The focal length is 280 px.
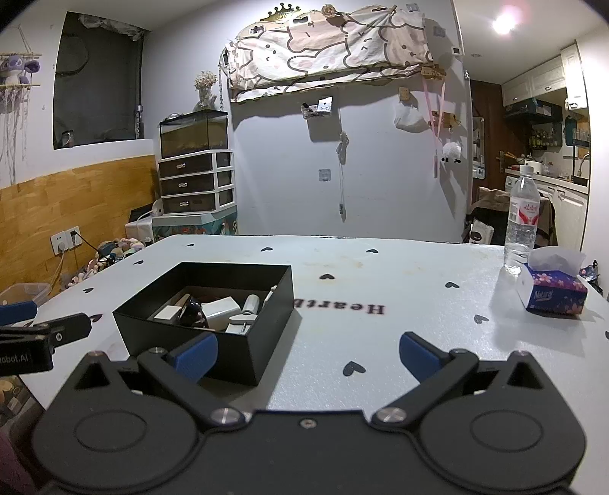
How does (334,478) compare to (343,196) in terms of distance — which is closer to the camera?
(334,478)

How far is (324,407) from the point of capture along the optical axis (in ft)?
0.820

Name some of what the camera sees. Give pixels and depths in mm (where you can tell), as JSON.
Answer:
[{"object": "tissue pack", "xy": [553, 293], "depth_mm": 324}, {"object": "water bottle", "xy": [522, 225]}]

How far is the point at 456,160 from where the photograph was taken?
1.029m

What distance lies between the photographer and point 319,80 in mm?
1062

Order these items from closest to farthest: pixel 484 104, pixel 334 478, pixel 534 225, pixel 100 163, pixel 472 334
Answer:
pixel 334 478 → pixel 472 334 → pixel 534 225 → pixel 100 163 → pixel 484 104

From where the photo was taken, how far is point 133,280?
0.549m

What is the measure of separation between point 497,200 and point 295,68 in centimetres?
106.4

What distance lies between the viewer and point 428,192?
45.79 inches

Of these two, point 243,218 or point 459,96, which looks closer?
point 459,96

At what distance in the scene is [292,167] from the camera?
4.229ft

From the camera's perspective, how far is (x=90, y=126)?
0.994 m

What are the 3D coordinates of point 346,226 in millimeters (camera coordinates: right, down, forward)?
(167, -176, 1324)

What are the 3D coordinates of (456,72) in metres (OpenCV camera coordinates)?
(0.642, -0.841, 0.911)

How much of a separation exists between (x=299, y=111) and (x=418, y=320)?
1.136 meters

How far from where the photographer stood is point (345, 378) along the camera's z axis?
0.287 metres

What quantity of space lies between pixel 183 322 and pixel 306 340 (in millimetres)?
172

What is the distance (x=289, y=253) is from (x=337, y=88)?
2.904 feet
